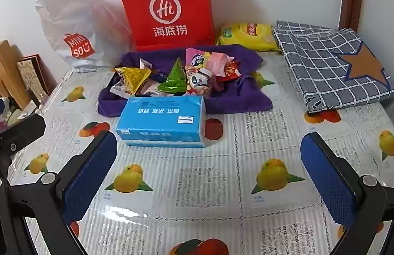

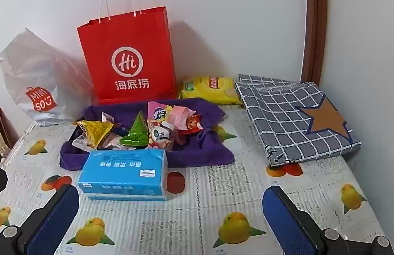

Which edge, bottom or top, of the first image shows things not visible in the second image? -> bottom
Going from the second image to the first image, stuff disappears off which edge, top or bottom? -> top
